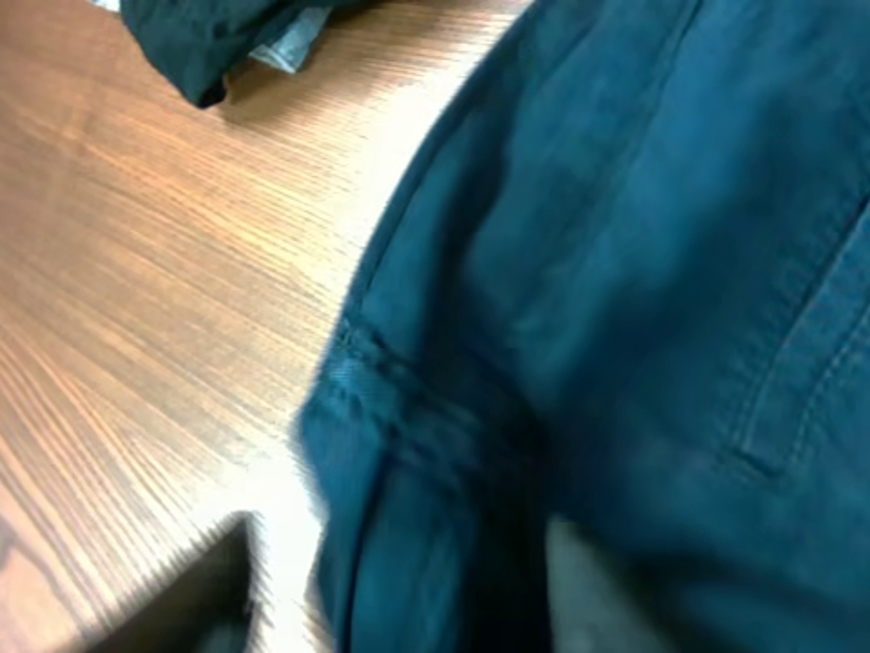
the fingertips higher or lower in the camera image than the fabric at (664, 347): lower
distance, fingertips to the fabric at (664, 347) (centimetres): 12.3
